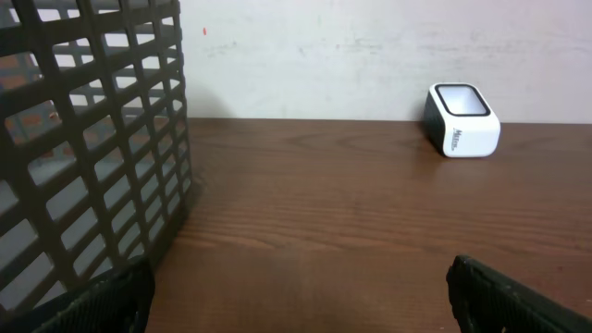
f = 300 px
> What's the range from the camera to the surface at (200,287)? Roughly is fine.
~28 centimetres
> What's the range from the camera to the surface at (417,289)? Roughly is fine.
~28 centimetres
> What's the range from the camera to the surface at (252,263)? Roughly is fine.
~31 centimetres
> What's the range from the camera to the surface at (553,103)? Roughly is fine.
~58 centimetres
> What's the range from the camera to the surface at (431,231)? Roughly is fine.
~34 centimetres
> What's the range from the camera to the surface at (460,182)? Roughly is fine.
~42 centimetres
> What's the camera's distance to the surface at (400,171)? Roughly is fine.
~45 centimetres
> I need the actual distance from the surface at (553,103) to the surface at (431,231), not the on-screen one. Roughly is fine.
~47 centimetres
